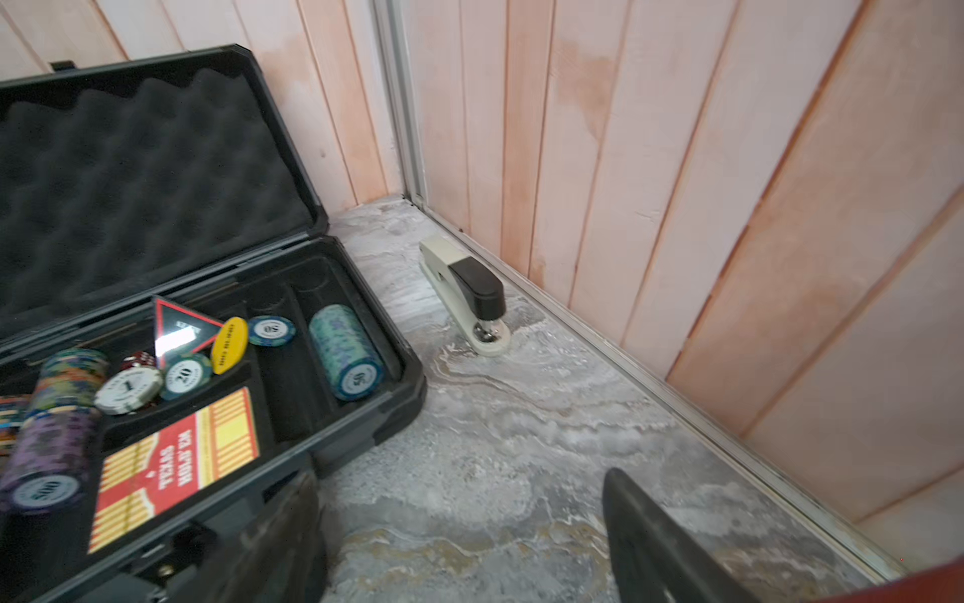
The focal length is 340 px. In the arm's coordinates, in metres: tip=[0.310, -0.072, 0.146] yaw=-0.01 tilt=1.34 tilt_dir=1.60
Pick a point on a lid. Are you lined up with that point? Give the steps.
Lid: at (152, 172)
Where the gripper would land if lowered straight down: below the image
Gap right in the image ≈ -0.327 m
Gap up in the image ≈ 0.299 m
Image right, in the arm's axes = (cos(yaw), sin(yaw)) = (cos(-0.01), sin(-0.01)) = (1.000, -0.010)
Image up, in the arm's axes = (-sin(yaw), cos(yaw)) = (0.010, 1.000)
Move = gap right × image right + gap up × image up = -0.327 × (1.000, -0.010) + 0.299 × (0.010, 1.000) = (-0.324, 0.302) m
Target = tip + move = (0.310, -0.072) + (-0.324, 0.302) = (-0.014, 0.230) m
Length of the move = √((-0.324)² + 0.302²) = 0.443 m
Lined up (within 0.02 m)? 0.443 ≥ 0.02, so no
